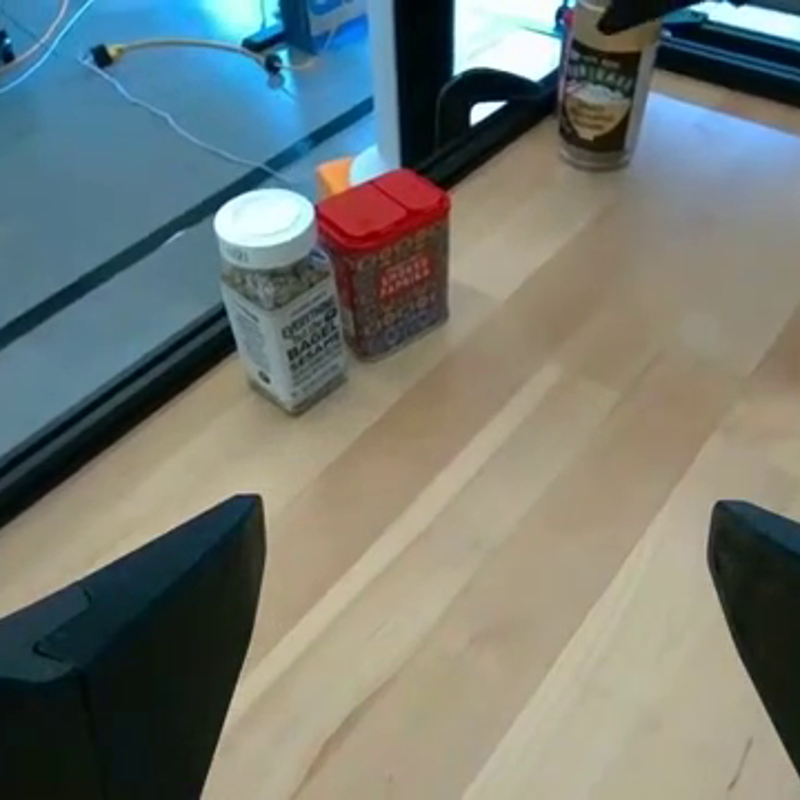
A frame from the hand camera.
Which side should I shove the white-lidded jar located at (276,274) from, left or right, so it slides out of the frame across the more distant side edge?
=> left
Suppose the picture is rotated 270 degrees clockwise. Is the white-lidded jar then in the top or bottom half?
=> bottom
